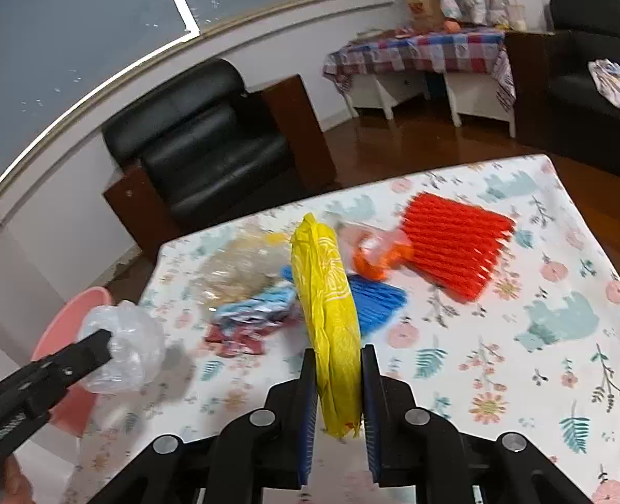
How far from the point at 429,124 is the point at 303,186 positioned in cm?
89.6

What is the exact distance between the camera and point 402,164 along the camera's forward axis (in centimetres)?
141.5

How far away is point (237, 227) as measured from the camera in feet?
1.309

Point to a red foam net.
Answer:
(456, 244)

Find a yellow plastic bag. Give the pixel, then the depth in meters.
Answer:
(329, 296), 0.126 meters

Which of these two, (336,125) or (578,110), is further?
(336,125)

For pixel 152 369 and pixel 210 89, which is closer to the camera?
pixel 152 369

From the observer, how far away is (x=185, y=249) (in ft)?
1.385

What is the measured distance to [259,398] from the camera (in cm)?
21.5

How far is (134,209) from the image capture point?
1.053m

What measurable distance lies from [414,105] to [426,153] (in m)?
0.826

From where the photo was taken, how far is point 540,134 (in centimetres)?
105.3

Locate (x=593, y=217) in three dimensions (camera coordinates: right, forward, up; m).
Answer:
(0.915, 0.730, 0.135)

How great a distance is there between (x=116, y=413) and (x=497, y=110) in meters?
1.718

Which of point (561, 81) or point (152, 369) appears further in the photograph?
point (561, 81)

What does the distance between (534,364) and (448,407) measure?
61mm

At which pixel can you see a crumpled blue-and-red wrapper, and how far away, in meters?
[254,325], 0.236 meters

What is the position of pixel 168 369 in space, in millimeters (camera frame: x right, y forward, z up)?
(-140, 274, -110)

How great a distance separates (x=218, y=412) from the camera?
8.55 inches

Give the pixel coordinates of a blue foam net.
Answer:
[378,301]

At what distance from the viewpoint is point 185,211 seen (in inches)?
45.13

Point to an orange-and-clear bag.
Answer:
(378, 252)
